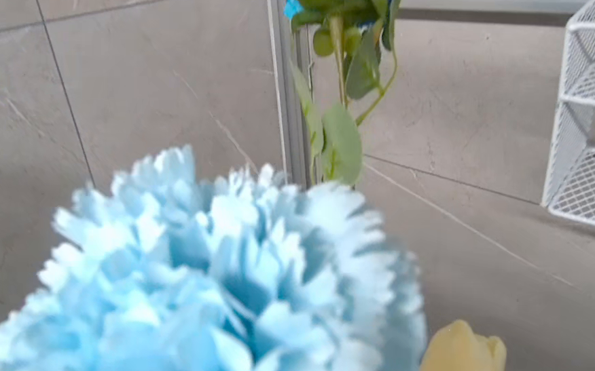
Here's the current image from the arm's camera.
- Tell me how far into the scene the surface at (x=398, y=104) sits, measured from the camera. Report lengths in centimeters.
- 53.2 centimeters.
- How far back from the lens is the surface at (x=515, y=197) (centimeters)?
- 47.0 centimeters.
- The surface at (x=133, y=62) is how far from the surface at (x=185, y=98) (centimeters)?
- 6.9 centimeters.
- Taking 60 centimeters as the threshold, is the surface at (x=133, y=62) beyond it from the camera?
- No.
